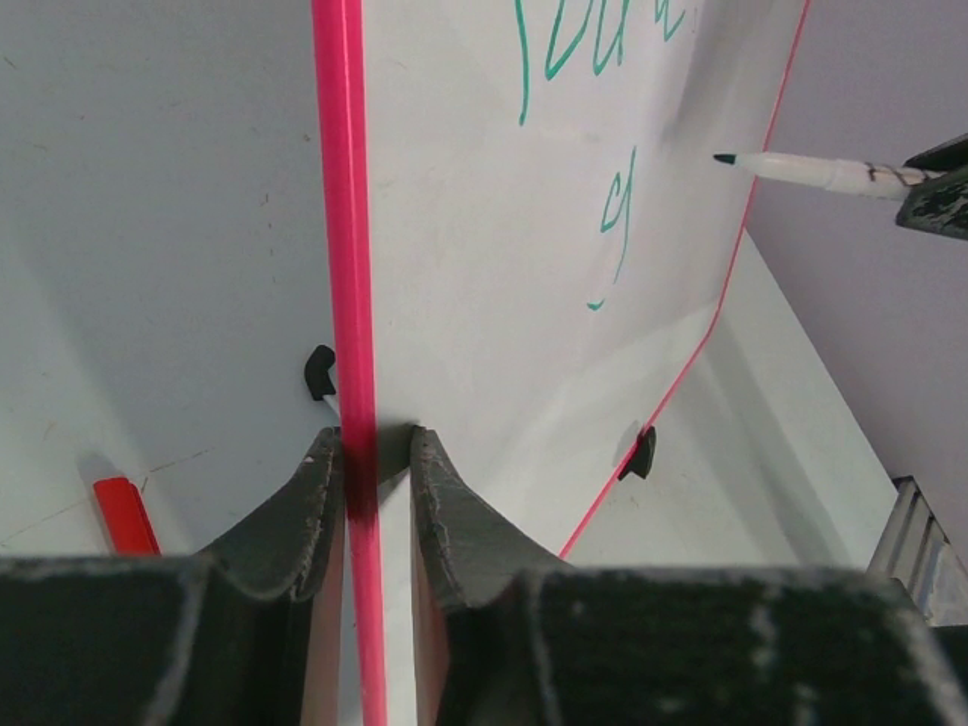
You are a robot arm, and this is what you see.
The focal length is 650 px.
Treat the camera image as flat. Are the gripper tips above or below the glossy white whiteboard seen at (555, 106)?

Below.

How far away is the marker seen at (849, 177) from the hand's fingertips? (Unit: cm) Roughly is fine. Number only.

17

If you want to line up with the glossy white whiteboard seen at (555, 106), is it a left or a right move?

right

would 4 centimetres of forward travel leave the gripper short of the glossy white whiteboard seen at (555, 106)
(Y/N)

Y.

